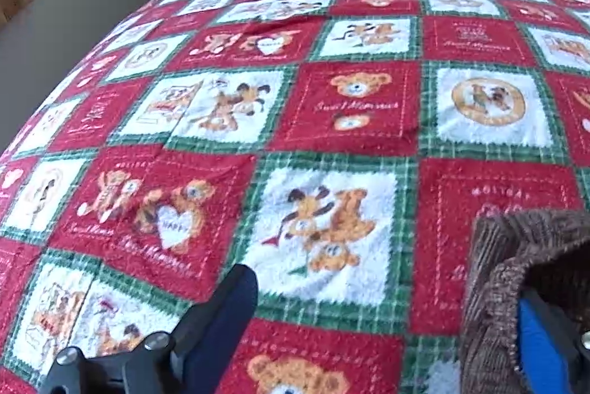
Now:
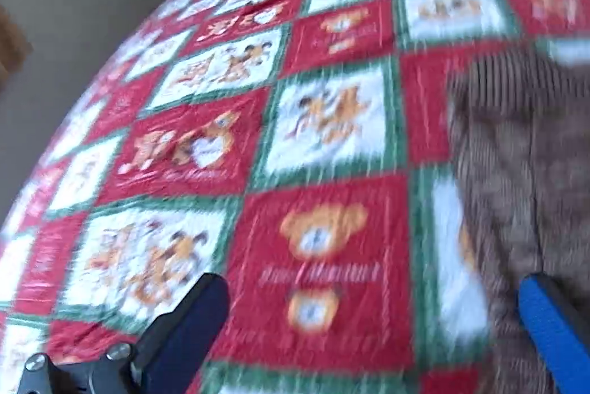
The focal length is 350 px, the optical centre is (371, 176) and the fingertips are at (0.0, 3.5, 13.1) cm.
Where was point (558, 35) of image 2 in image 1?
out of view
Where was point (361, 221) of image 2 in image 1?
[341, 390]
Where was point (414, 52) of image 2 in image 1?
[440, 155]
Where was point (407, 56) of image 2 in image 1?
[430, 161]
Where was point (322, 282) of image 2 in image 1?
out of view
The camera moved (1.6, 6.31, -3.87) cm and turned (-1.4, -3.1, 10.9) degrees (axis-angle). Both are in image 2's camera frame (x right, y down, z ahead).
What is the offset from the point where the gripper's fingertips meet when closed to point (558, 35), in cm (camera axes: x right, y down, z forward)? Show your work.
Match in image 1: out of view, so can't triangulate
Depth ≈ 21.4 cm
Right of the camera ≈ 13.6 cm
Down from the camera ≈ -10.3 cm
From the fingertips = (right, down, depth) - fingertips = (13.6, -10.3, 21.4) - (0.0, 3.5, 13.1) = (13.6, -13.8, 8.3) cm
Between the fingers? no
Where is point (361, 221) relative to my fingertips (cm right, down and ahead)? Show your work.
Match in image 1: (341, 390)
Lens distortion: too large to triangulate
Depth ≈ 16.4 cm
Right of the camera = (x - centre x) × depth / focal length = (361 - 371) × 16.4 / 350 = -0.5 cm
Down from the camera = (y - centre y) × depth / focal length = (221 - 176) × 16.4 / 350 = 2.1 cm
From the fingertips = (right, down, depth) - fingertips = (-0.5, 2.1, 16.4) - (0.0, 3.5, 13.1) = (-0.5, -1.4, 3.3) cm
Between the fingers? no
